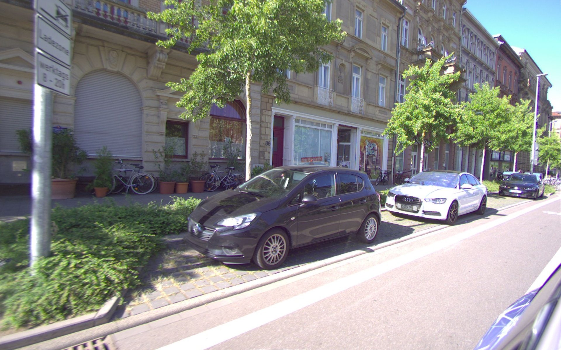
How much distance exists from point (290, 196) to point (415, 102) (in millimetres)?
11448

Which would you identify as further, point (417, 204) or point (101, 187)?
point (101, 187)

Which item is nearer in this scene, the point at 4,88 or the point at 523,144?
the point at 4,88

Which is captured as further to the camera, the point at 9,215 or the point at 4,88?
the point at 4,88

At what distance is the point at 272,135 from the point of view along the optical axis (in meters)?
13.9

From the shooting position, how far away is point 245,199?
439cm

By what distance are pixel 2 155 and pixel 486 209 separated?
15.8 meters

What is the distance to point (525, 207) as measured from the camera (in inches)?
482

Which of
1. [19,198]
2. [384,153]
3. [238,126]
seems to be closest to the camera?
[19,198]

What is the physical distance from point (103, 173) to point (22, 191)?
2135 millimetres

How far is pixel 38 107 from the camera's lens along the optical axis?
8.54m

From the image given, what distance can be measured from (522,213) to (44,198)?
1537 cm

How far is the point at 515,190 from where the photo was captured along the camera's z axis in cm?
1658

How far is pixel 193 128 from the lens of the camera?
1126 cm

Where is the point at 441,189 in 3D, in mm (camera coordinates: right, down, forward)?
(4628, 492, 8158)

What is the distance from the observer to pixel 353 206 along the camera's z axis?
5405mm

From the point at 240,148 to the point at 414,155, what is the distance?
17.3 metres

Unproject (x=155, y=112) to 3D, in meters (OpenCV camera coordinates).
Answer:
(-4.35, -2.04, 10.38)

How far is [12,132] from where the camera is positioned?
8.21m

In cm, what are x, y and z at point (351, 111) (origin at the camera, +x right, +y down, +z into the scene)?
(449, -348, 1732)

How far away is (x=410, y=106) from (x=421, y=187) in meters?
6.29

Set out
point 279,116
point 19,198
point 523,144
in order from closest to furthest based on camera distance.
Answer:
point 19,198 < point 279,116 < point 523,144

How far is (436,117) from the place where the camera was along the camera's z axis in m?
12.6
